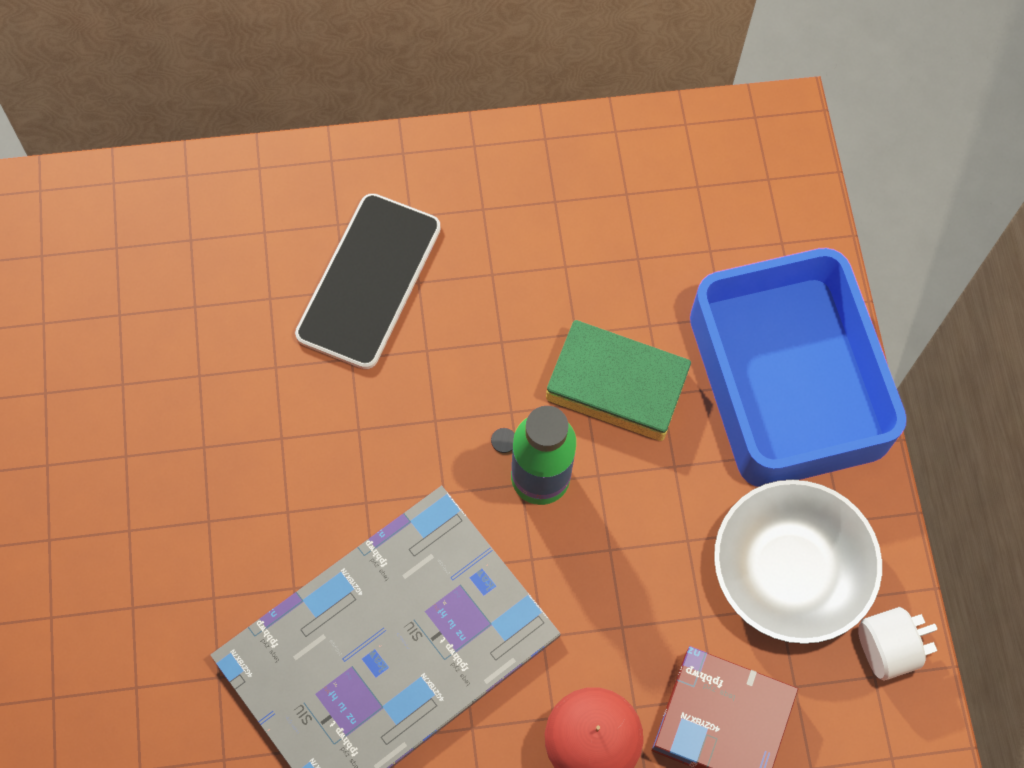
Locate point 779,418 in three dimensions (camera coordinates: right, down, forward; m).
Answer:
(0.209, 0.027, 1.247)

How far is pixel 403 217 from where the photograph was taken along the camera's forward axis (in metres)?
1.30

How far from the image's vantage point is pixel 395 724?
1.15 metres

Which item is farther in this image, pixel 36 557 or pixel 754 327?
pixel 754 327

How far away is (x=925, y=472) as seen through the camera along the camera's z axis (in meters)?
2.10

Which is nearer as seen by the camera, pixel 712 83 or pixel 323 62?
pixel 323 62

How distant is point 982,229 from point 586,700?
4.789 feet

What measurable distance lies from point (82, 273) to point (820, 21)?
4.981ft

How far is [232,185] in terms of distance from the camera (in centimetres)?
131.5

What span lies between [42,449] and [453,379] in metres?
0.32

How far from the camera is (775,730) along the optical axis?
1137mm

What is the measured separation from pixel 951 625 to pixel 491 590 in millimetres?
1067

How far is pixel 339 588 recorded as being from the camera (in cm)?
118.2

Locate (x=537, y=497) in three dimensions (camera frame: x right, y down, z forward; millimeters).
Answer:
(19, 85, 1203)

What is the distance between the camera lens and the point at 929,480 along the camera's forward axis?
2.09 m

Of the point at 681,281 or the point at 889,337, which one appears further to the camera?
the point at 889,337

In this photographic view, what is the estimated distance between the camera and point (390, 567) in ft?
3.90
